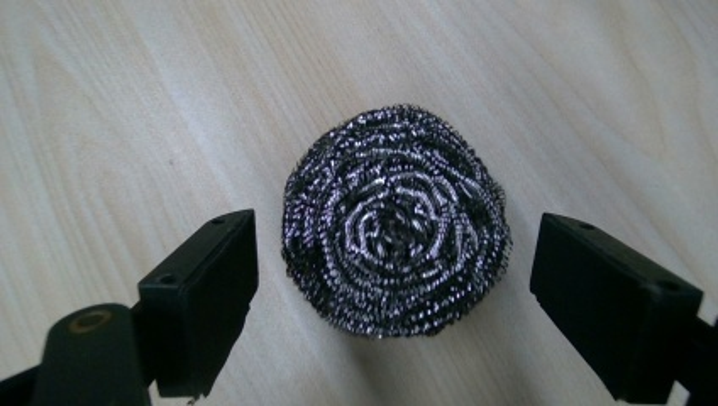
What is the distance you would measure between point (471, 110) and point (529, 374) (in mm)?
89

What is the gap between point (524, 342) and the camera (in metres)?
0.119

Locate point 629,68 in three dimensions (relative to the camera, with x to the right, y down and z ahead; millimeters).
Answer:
(90, -45, 122)

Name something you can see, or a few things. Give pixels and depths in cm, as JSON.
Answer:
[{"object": "round steel-wool scourer", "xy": [395, 222], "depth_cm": 8.5}]

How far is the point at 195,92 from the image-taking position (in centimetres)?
13.2

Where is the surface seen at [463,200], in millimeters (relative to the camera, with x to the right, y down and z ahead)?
(24, 0, 84)

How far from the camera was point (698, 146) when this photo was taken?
0.118 meters

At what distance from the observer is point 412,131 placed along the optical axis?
8.8 centimetres

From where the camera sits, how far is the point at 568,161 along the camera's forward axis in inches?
4.78

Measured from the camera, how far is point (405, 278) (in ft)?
0.275

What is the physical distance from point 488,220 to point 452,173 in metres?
0.014

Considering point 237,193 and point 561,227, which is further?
point 237,193

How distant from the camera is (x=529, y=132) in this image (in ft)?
0.403

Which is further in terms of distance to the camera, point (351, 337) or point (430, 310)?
point (351, 337)

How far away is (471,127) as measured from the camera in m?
0.124

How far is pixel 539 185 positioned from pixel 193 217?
0.118 metres

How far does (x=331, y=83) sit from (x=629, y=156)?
102 millimetres
